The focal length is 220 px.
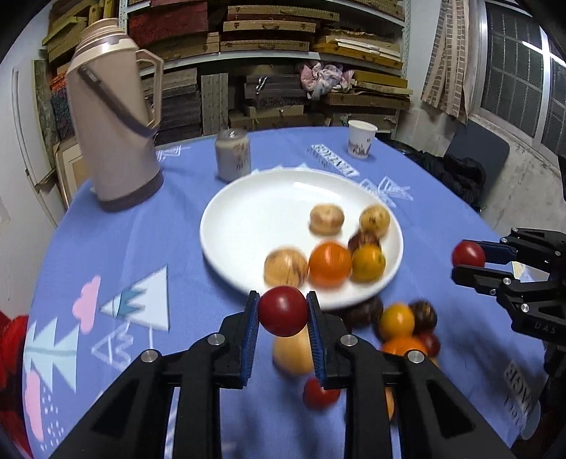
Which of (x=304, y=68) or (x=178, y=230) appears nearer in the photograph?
(x=178, y=230)

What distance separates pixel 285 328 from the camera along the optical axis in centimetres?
10.5

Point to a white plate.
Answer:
[245,226]

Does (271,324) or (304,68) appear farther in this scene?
(304,68)

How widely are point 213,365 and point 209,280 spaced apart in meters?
0.187

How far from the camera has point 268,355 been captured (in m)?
0.181

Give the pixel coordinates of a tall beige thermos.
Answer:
(112, 125)

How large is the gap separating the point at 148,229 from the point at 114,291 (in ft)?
0.386

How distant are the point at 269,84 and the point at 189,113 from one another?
1.662ft

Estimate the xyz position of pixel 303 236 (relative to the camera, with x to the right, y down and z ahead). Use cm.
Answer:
(2.7, 1.0, 29.4)

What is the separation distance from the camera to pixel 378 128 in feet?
4.655

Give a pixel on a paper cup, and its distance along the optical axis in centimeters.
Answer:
(361,139), 47.7 centimeters

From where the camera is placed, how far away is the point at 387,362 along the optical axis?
66 millimetres

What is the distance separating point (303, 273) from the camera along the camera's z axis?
8.42 inches

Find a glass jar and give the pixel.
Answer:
(232, 154)

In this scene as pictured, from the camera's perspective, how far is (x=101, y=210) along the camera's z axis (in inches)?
13.69

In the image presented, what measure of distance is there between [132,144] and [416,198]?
1.771ft

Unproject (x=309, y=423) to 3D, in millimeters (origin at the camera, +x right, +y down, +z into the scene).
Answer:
(22, 160, 132)

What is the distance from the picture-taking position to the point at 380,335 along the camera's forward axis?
0.605ft

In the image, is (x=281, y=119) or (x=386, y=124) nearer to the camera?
(x=281, y=119)

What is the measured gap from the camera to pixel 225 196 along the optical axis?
311 mm

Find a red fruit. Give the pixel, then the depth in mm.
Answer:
[283, 312], 105 mm
